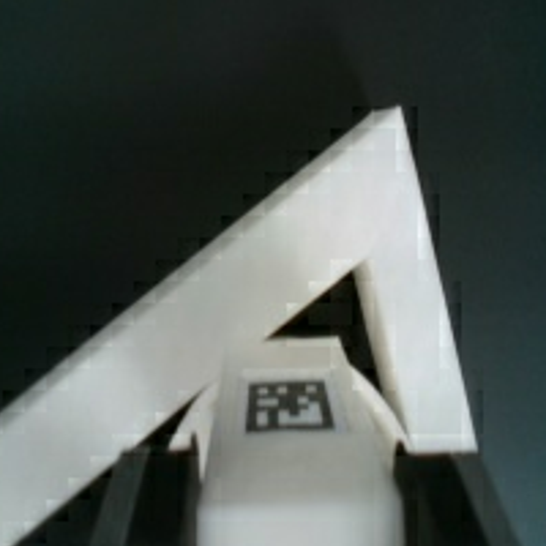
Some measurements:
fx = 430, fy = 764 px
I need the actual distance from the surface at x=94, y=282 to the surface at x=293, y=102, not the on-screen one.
around 3.3 in
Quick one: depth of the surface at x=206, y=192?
around 6.3 in
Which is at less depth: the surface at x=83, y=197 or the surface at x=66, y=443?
the surface at x=66, y=443
